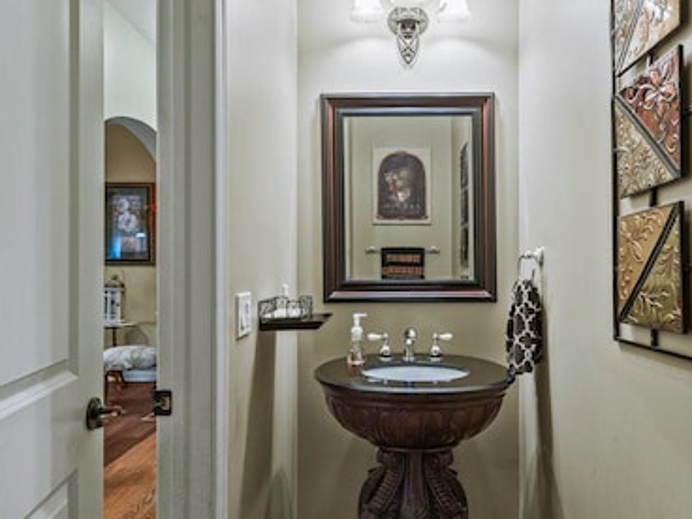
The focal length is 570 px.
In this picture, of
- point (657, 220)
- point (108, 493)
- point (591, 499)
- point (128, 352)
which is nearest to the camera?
point (657, 220)

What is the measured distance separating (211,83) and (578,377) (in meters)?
1.30

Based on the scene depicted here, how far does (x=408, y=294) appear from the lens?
2409 millimetres

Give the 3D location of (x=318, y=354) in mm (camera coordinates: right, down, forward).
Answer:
(-112, 411, 2441)

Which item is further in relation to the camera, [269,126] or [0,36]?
[269,126]

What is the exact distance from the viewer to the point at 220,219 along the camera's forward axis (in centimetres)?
137

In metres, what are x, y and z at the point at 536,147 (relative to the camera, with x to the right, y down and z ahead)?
(0.73, -0.42, 2.11)

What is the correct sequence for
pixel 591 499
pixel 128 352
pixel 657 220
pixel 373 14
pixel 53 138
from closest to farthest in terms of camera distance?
pixel 53 138, pixel 657 220, pixel 591 499, pixel 373 14, pixel 128 352

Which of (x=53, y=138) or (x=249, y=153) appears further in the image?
(x=249, y=153)

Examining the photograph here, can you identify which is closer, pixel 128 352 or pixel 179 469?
pixel 179 469

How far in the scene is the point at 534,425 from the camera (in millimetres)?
2146

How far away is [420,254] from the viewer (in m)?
2.43

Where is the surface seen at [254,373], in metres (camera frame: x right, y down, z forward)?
(-0.28, 0.35, 1.77)

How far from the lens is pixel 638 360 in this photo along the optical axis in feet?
4.11

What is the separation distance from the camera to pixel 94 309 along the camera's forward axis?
1.08m

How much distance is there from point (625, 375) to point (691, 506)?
0.35m

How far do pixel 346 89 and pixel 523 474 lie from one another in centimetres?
181

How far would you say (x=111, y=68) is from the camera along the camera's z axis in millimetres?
3520

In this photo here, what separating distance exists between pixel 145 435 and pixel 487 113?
3068 mm

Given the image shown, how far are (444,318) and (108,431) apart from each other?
2.74m

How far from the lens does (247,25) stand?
165cm

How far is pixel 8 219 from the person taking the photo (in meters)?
0.79

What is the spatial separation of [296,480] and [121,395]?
2912 millimetres
